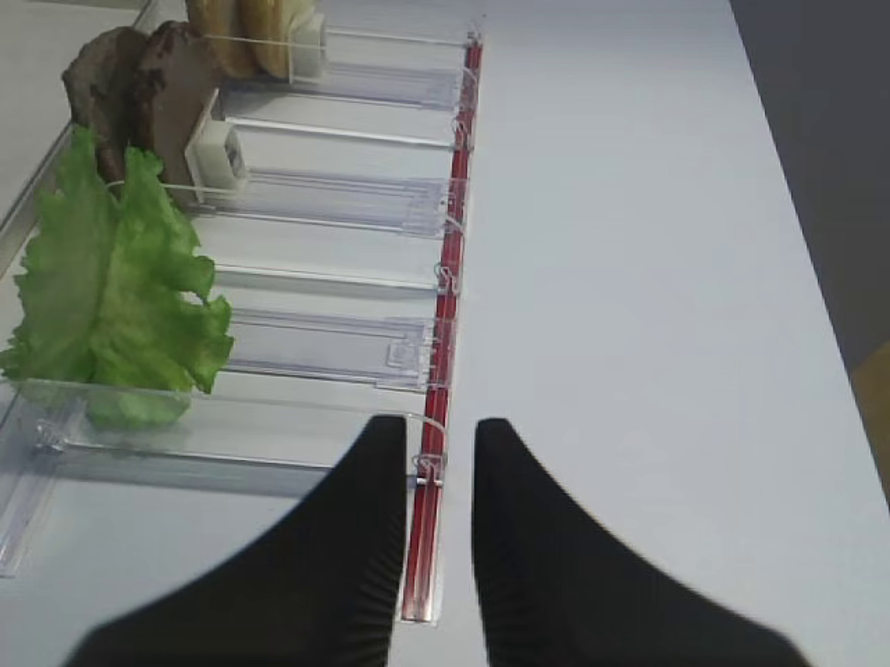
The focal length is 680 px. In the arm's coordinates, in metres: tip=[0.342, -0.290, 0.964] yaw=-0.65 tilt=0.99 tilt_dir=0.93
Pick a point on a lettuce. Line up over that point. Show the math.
Lettuce: pixel (113, 267)
Where the gripper would land: (451, 633)
Offset right in the image: about -0.138 m
Offset up in the image: about 0.127 m
Image right, in the arm's axes = (cos(yaw), sin(yaw)) = (cos(-0.65), sin(-0.65)) = (0.796, -0.605)
Image up, in the arm's axes = (-sin(yaw), cos(yaw)) = (0.605, 0.796)
Move = offset right * image right + offset up * image up = -0.138 * (0.796, -0.605) + 0.127 * (0.605, 0.796) = (-0.033, 0.185) m
New position = tip + move = (0.342, -0.290) + (-0.033, 0.185) = (0.309, -0.105) m
Distance to move = sqrt((-0.033)^2 + 0.185^2) = 0.188 m
Lined up before the move (within 0.02 m)? 0.188 >= 0.02, so no
